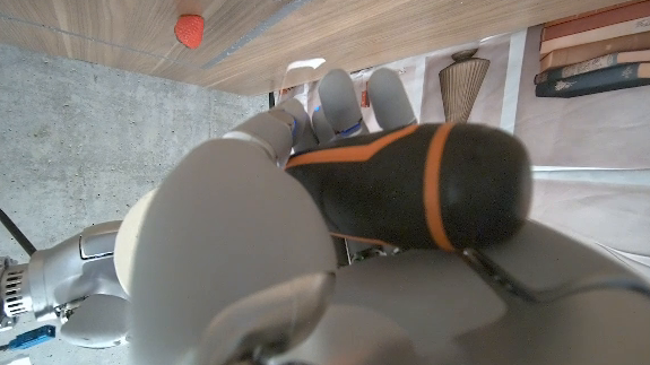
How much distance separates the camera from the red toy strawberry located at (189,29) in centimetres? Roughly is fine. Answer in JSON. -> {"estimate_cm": 40}
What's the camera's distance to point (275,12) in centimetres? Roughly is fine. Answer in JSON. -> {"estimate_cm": 38}
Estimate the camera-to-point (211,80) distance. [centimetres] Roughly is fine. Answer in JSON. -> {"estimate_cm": 78}
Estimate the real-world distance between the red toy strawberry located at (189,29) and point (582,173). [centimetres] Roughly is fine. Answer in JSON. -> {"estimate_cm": 58}
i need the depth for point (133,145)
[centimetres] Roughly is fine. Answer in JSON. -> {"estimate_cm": 75}
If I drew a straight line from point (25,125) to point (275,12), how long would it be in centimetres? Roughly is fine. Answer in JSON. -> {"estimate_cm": 72}
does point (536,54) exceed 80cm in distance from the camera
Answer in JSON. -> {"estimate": false}
